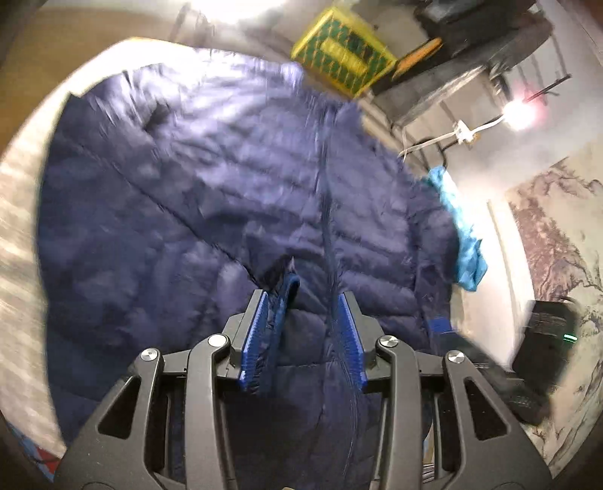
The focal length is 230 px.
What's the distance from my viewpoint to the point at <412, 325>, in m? Around 0.326 m.
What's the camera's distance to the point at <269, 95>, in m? 0.342 m or so.
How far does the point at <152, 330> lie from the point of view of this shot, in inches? Somewhere near 5.9 in.
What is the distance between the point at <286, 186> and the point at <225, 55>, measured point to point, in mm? I get 303 mm.
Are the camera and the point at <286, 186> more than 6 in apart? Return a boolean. True
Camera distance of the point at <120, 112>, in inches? Its depth is about 6.5 in.
